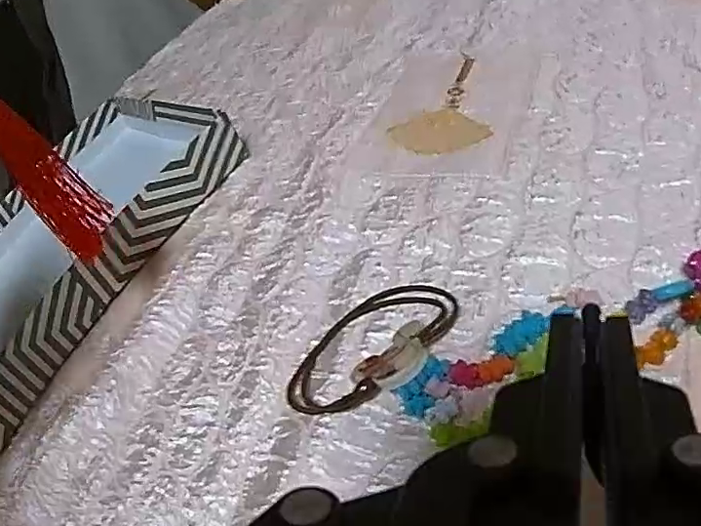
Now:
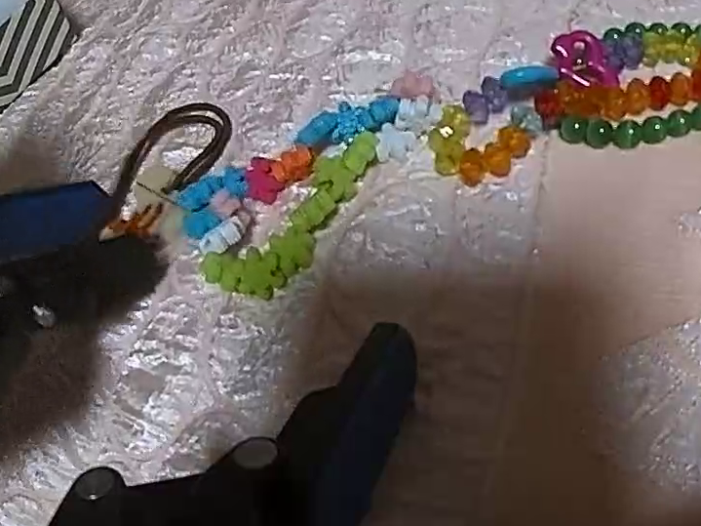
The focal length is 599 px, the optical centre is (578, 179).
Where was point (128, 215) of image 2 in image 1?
[344, 385]
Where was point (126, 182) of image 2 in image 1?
[332, 357]
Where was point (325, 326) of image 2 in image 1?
hidden
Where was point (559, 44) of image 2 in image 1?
[693, 260]
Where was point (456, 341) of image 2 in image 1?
hidden
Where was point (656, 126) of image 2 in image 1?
out of view
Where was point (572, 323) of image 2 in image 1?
out of view
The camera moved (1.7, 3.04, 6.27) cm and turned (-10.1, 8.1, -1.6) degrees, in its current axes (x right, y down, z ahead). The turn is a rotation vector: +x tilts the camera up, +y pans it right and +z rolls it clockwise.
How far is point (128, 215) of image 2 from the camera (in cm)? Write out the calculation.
Match in image 1: (344, 385)
Lens distortion: too large to triangulate
Estimated depth: about 15.1 cm
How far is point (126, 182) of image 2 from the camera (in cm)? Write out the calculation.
Match in image 1: (332, 357)
Lens distortion: too large to triangulate
Estimated depth: about 16.0 cm
